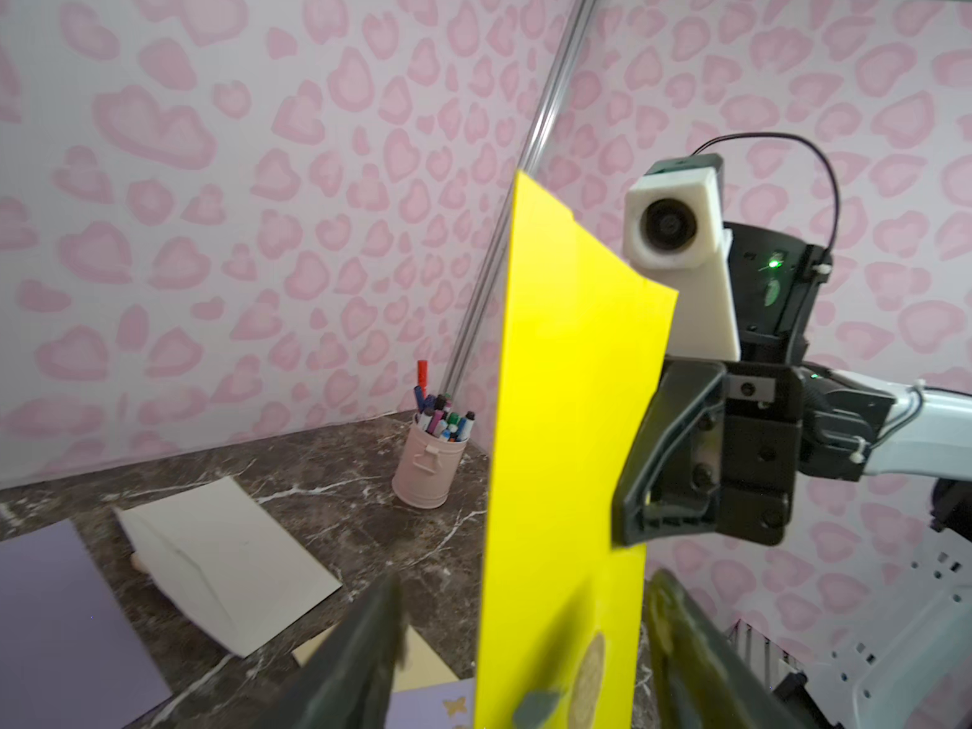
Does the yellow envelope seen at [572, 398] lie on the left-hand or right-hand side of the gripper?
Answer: Right
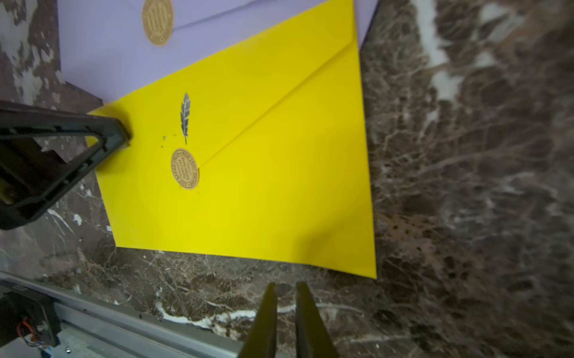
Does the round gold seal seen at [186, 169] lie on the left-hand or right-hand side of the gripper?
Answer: Left
